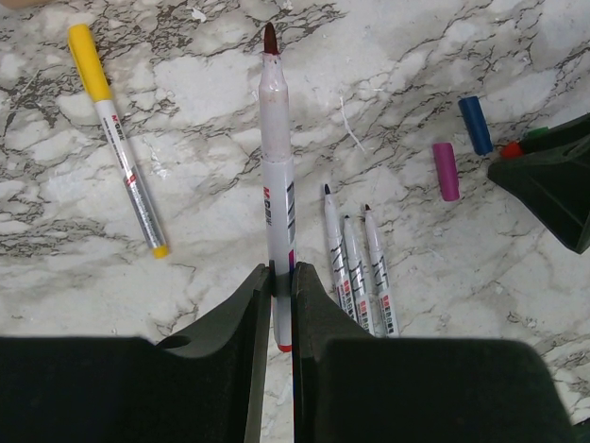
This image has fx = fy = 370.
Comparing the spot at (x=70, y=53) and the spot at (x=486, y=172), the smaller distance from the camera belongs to the spot at (x=70, y=53).
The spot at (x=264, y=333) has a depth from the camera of 12 centimetres.
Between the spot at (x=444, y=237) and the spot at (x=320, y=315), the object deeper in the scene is the spot at (x=444, y=237).
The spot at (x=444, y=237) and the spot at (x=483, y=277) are 5 centimetres apart.
